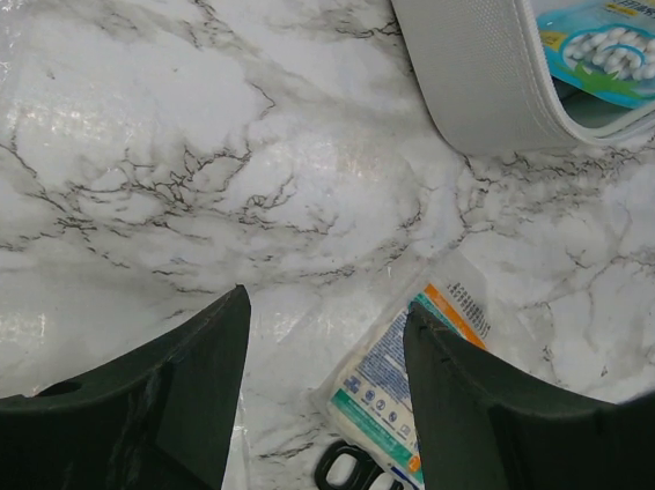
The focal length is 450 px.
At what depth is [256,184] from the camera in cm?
22.3

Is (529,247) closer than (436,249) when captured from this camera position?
No

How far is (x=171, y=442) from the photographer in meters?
0.085

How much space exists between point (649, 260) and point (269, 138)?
0.316 metres

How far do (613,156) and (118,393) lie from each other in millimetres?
353

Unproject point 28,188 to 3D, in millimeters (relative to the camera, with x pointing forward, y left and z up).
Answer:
(187, 122, 23)

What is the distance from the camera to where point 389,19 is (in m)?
0.239

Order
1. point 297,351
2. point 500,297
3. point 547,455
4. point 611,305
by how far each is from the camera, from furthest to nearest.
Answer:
point 611,305 > point 500,297 > point 297,351 > point 547,455

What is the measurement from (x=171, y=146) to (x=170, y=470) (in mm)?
154

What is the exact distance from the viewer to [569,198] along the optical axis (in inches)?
12.01

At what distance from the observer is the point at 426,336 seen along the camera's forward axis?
107 mm

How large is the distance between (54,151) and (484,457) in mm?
197

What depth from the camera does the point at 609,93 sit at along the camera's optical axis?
0.700 ft

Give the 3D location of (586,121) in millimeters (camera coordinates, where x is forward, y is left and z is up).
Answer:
(211, -123, 59)

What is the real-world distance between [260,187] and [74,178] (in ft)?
0.263

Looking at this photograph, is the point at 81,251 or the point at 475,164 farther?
the point at 475,164

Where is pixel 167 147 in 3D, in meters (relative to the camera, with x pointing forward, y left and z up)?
(0.205, 0.072, 0.044)

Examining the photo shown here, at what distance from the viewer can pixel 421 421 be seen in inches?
4.38

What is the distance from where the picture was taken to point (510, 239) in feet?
0.950

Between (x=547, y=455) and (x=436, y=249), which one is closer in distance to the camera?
(x=547, y=455)

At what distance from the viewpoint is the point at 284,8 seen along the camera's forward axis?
0.218 meters

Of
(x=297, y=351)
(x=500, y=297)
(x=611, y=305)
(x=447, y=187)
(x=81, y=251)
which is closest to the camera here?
(x=81, y=251)

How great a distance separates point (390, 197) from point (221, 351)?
0.515 ft
